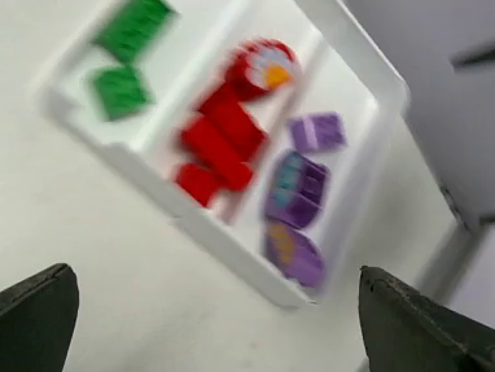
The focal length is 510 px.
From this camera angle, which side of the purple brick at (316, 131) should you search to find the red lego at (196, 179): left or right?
left
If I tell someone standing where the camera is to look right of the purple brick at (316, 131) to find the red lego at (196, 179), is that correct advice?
no
